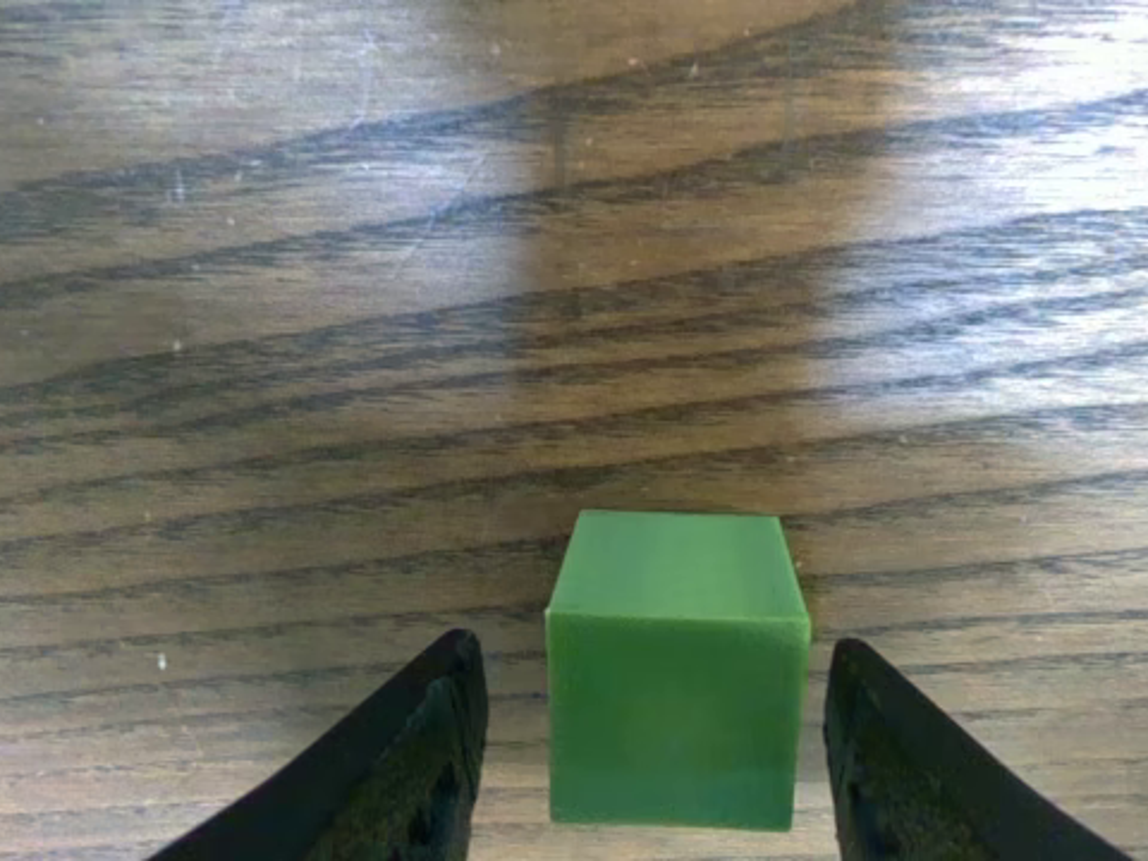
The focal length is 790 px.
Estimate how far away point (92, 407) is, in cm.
9.9
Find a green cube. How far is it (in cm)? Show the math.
Pixel: (680, 620)
Edges: (549, 664), (804, 674)
Span in the image = √((804 − 549)² + (674 − 664)²) = 255 px
Real span ≈ 2.6 cm
Distance from the camera = focal length × real span / span in the image = 790 × 2.6 / 255 = 8.1 cm
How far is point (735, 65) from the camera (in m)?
0.086
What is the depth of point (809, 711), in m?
0.109
